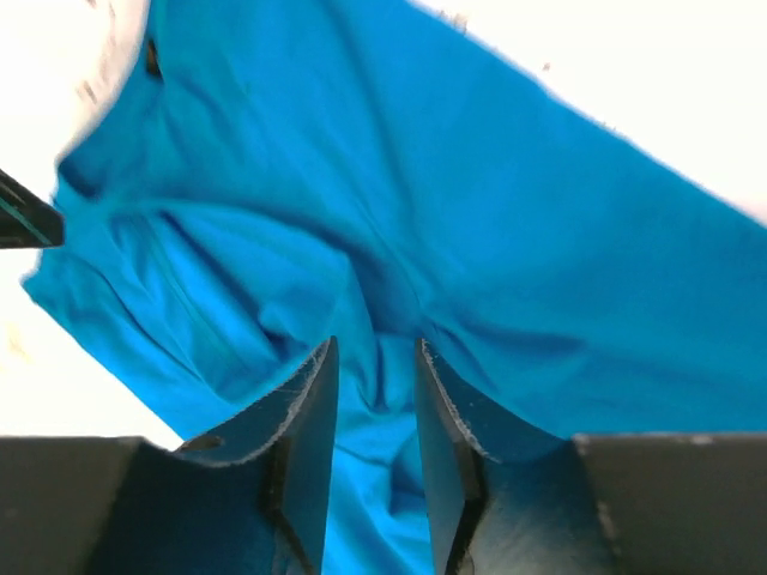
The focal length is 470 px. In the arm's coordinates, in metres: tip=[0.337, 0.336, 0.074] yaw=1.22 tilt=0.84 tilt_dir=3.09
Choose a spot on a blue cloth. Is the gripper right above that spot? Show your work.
Blue cloth: at (333, 168)
Going straight down, the gripper lands at: (415, 329)
Error right in the picture: about -0.036 m
Error up in the picture: about 0.070 m
Picture right, in the arm's axes = (cos(yaw), sin(yaw)) = (cos(1.22), sin(1.22)) = (0.344, 0.939)
Picture up, in the arm's axes = (-sin(yaw), cos(yaw)) = (-0.939, 0.344)
Move = error right * picture right + error up * picture up = -0.036 * (0.344, 0.939) + 0.070 * (-0.939, 0.344) = (-0.078, -0.010) m
Target = tip + move = (0.337, 0.336) + (-0.078, -0.010) = (0.259, 0.326) m
Length of the move = sqrt((-0.078)^2 + (-0.010)^2) = 0.079 m
Lined up (within 0.02 m)? 0.079 >= 0.02, so no
